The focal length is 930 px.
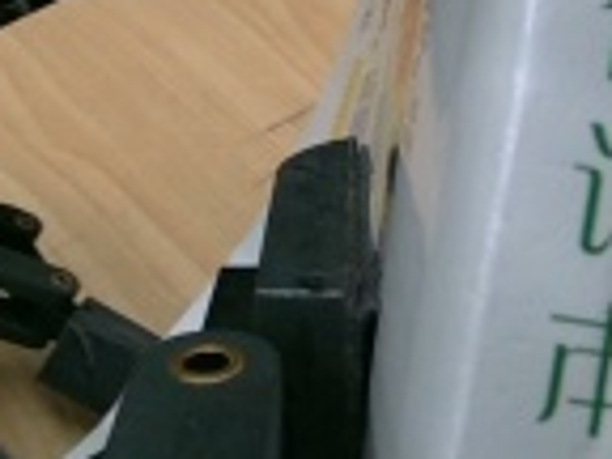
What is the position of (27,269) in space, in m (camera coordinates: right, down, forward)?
(-0.067, 0.009, 0.227)

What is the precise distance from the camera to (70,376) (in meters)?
0.233

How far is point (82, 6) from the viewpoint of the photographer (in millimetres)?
406

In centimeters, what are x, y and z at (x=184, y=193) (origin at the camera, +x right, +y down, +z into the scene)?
(-3.9, -1.2, 30.6)

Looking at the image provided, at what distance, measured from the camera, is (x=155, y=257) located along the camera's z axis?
0.288m

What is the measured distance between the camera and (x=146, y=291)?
0.279 metres

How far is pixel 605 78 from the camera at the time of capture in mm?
63

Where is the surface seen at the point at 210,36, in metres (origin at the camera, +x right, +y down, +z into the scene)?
(-0.038, -0.078, 0.369)

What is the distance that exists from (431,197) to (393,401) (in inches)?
0.63

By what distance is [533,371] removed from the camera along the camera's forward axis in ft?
0.209

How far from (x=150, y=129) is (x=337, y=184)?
9.55 inches

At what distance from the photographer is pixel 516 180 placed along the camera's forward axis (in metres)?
0.064

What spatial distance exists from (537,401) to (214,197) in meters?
0.243

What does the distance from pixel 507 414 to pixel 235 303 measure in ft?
0.117

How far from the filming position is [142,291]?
0.918 feet

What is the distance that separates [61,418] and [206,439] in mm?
198

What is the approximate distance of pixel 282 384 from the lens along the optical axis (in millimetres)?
74
